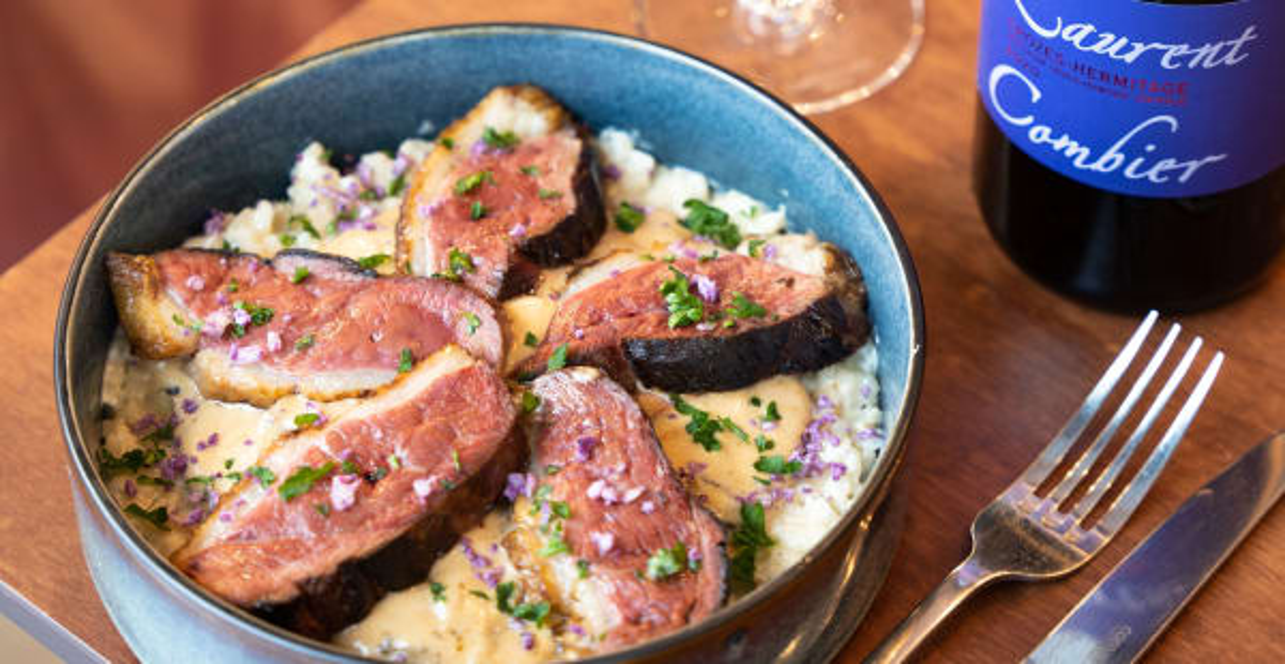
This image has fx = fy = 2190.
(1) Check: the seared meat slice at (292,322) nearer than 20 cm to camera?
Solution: No.
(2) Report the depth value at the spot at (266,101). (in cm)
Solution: 48.1 cm.
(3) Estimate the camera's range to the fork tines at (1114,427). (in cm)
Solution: 45.0 cm.
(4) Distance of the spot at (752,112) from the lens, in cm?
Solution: 47.4 cm.
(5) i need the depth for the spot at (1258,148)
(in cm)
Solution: 44.4 cm.
